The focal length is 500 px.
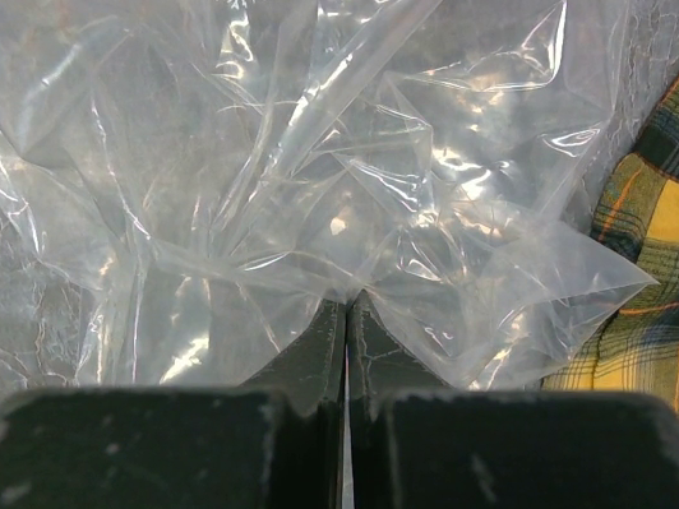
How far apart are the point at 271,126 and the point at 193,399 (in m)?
0.18

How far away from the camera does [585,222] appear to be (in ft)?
0.76

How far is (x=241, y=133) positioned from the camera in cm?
20.0

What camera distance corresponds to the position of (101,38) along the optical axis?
7.20 inches

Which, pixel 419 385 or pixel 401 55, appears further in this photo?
pixel 401 55

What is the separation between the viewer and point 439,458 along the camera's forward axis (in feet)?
0.10

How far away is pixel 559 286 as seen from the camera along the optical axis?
0.23 metres

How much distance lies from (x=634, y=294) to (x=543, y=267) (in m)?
0.04

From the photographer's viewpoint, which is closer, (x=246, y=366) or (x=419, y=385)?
(x=419, y=385)

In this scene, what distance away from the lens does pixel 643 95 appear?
0.713 feet

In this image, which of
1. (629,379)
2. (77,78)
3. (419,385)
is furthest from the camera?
(629,379)

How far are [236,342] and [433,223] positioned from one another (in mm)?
103

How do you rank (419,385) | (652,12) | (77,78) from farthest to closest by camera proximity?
(652,12), (77,78), (419,385)

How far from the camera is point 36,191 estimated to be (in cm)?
19.6

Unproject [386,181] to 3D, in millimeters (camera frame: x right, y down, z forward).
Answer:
(20, -31, 213)

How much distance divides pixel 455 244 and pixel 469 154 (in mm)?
40

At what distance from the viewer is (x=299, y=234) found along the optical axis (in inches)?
8.45

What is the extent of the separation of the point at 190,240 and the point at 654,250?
0.20 m

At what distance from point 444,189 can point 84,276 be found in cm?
15.6

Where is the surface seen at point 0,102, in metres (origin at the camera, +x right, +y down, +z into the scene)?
(-0.126, -0.056, 0.185)

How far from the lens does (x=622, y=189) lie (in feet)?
0.73

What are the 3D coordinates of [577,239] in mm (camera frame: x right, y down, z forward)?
(112, -7, 230)
